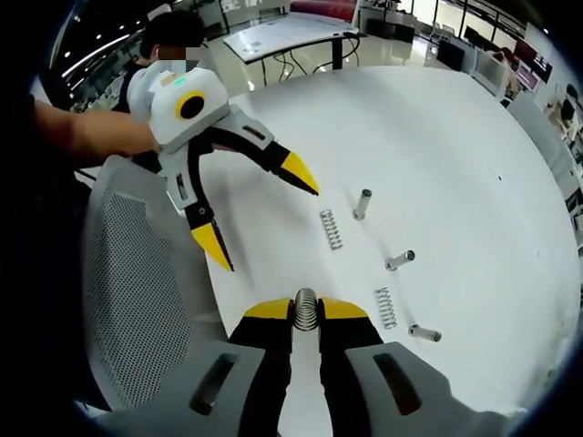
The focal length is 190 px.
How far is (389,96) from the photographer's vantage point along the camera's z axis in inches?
14.48

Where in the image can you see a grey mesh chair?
(138, 272)

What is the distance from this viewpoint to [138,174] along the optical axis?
0.20 m

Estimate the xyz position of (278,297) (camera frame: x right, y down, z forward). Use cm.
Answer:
(-2.5, 10.0, 21.7)

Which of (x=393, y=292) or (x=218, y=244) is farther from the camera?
(x=393, y=292)

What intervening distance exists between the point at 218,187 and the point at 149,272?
174mm

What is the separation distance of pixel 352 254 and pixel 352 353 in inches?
7.15

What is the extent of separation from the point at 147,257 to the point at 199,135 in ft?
0.58

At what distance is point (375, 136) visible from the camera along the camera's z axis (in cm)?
31.0

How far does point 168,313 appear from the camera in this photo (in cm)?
18.9

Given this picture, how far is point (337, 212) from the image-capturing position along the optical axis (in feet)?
0.84

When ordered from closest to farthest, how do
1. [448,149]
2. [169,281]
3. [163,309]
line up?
[163,309] → [169,281] → [448,149]

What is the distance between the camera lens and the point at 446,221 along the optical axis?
229mm

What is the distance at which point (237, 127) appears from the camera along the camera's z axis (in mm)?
169

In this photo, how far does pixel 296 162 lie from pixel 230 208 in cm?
14.4

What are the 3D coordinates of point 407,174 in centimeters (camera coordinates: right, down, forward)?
(17.3, -6.4, 27.0)

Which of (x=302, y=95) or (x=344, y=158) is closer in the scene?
(x=344, y=158)

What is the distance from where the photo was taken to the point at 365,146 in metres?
0.30
